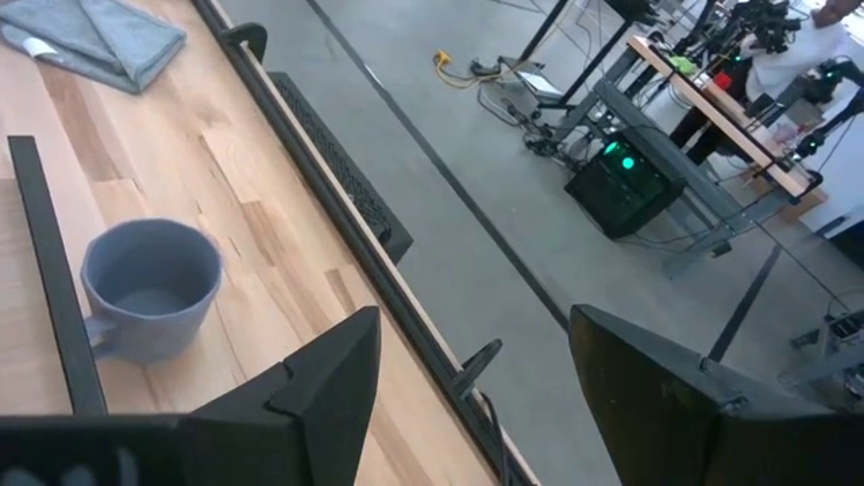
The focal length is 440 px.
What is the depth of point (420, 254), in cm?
179.9
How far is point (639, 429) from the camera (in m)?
0.076
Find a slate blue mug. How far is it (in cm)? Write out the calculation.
Position in the image: (151, 269)
Endpoints: (151, 219), (151, 363)
Size in pixels = 363 − 219 = 144 px
True size ≈ 11.8 cm
Depth = focal length × true size / size in pixels = 440 × 11.8 / 144 = 36.1 cm
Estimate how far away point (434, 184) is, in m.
2.127
